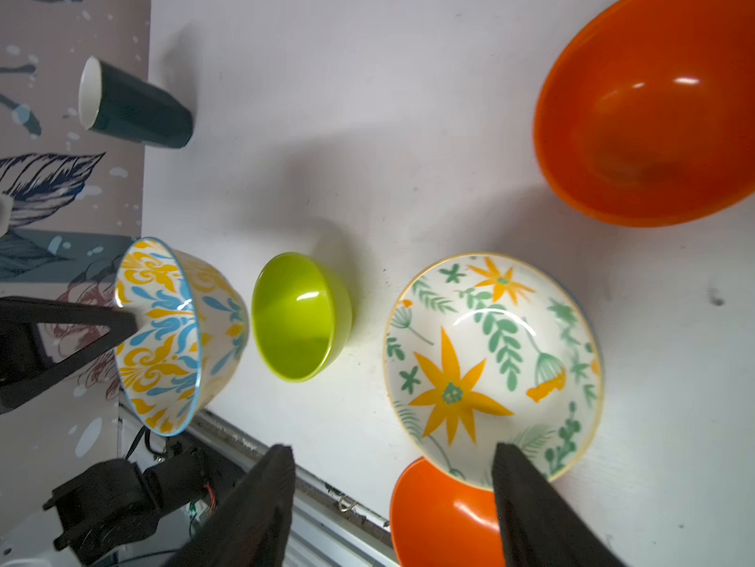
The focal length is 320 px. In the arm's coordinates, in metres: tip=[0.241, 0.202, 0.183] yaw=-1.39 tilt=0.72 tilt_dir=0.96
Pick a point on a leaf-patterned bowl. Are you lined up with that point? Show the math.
Leaf-patterned bowl: pixel (493, 361)
Spot straight below the gripper: (500, 368)
Gap right in the image ≈ -0.004 m
Gap up in the image ≈ 0.005 m
Image right, in the arm's axes = (cos(yaw), sin(yaw)) = (cos(-1.39), sin(-1.39)) = (0.180, -0.984)
Image up, in the arm's axes = (-sin(yaw), cos(yaw)) = (0.984, 0.180)
Move = gap right × image right + gap up × image up = -0.004 × (0.180, -0.984) + 0.005 × (0.984, 0.180) = (0.004, 0.005) m
Goal = tip + move = (0.241, 0.202) + (0.004, 0.005) = (0.245, 0.207) m
Distance to move = √(0.004² + 0.005²) = 0.006 m
Lined up (within 0.02 m)? 0.006 < 0.02, so yes
